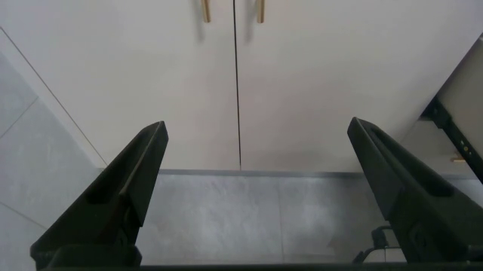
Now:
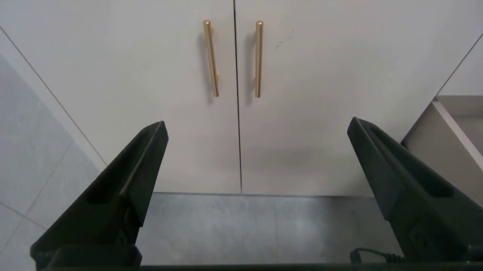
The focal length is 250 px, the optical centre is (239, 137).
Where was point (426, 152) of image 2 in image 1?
[466, 104]
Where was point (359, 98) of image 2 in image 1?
[387, 29]
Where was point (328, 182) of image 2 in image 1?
[341, 154]
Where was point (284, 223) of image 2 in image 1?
[290, 205]
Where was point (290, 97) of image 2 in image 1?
[301, 28]
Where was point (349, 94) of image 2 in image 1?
[375, 23]
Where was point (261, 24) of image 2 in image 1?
out of view
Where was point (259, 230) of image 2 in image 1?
[261, 213]
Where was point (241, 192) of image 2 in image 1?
[239, 168]
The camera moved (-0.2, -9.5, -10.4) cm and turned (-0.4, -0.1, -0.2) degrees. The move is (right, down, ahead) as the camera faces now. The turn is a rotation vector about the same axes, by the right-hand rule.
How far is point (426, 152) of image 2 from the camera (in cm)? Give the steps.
In image 1: (466, 104)
Lens distortion: small
Without the rotation = (466, 104) rotated by (0.4, 0.1, 0.2) degrees = (467, 103)
Disparity in y = 103 - 152 = -49 px
Pixels from centre = 103 - 137 = -34 px
Depth = (focal length × move down - pixels from centre × move ahead) / disparity = (250 × (-9.5) - (-34) × (-10.4)) / (-49) = (-2375 - 353.6) / (-49) = -2728.6 / (-49) = 55.7 cm
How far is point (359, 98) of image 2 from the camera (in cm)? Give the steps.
In image 1: (387, 29)
Lens distortion: small
Without the rotation = (387, 29) rotated by (0.4, 0.1, 0.2) degrees = (388, 27)
Disparity in y = 27 - 98 = -71 px
Pixels from centre = 27 - 137 = -110 px
Depth = (focal length × move down - pixels from centre × move ahead) / disparity = (250 × (-9.5) - (-110) × (-10.4)) / (-71) = (-2375 - 1144) / (-71) = -3519 / (-71) = 49.6 cm
